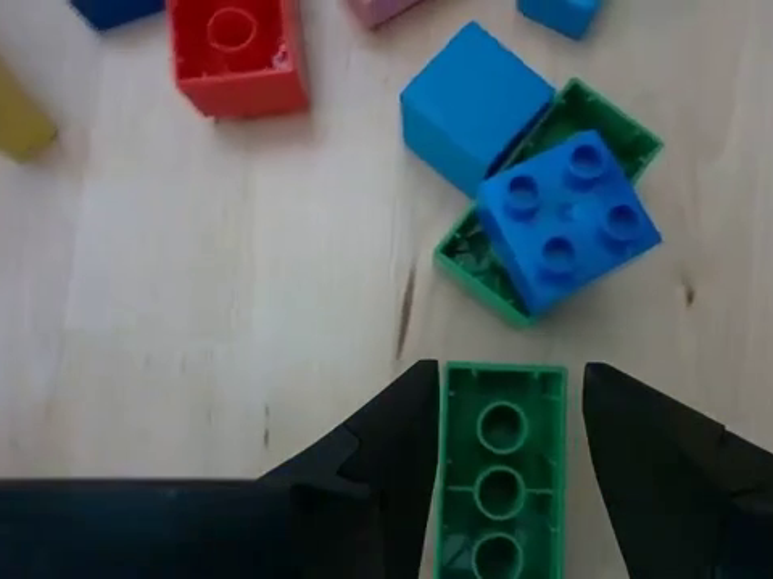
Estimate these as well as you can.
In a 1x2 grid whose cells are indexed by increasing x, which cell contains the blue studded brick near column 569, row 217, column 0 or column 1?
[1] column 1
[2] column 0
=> 1
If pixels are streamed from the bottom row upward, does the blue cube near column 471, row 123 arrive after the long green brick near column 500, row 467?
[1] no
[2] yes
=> 2
